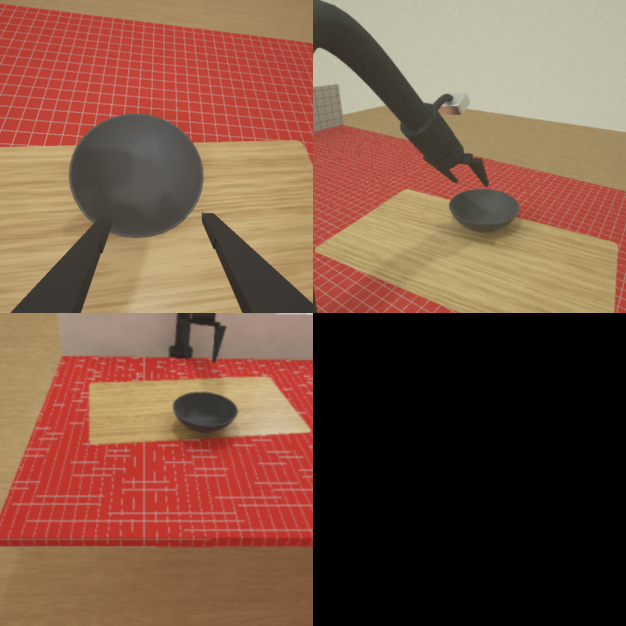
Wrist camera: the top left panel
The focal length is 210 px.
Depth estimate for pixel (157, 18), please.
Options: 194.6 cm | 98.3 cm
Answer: 194.6 cm
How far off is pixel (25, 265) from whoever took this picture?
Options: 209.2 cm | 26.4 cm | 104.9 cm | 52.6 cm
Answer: 26.4 cm
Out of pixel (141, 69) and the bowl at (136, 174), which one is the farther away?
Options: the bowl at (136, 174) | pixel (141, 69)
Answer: pixel (141, 69)
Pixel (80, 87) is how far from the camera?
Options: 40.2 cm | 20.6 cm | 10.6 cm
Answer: 40.2 cm
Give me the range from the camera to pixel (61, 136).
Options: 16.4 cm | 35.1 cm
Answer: 35.1 cm
